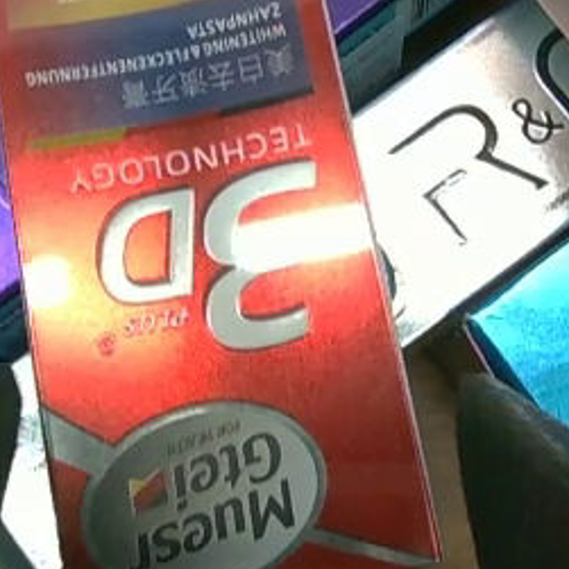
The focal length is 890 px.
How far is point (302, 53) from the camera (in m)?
0.14
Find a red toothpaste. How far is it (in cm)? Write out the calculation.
Location: (230, 413)
Edge pixels: (11, 171), (347, 122)
Size in pixels = √((347 − 11)² + (171 − 122)²) = 340 px
Actual size ≈ 5.4 cm
Depth = focal length × actual size / size in pixels = 890 × 5.4 / 340 = 14.1 cm
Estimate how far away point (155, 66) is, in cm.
14.2
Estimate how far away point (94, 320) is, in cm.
13.6
